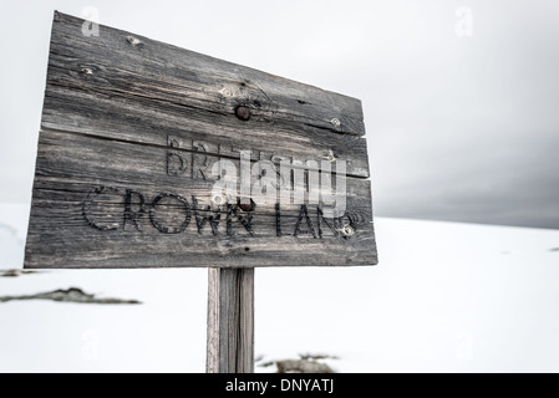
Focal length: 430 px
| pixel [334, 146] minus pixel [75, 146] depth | 27.6 centimetres. |
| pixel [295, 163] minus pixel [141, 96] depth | 13.7 centimetres. |
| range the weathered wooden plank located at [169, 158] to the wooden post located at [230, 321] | 30.4 centimetres. |
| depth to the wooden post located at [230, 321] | 76.6 centimetres. |
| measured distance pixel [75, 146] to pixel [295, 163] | 39.5 centimetres. |
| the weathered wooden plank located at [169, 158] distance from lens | 71.1 centimetres. |
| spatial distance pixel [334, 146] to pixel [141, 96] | 40.5 centimetres. |
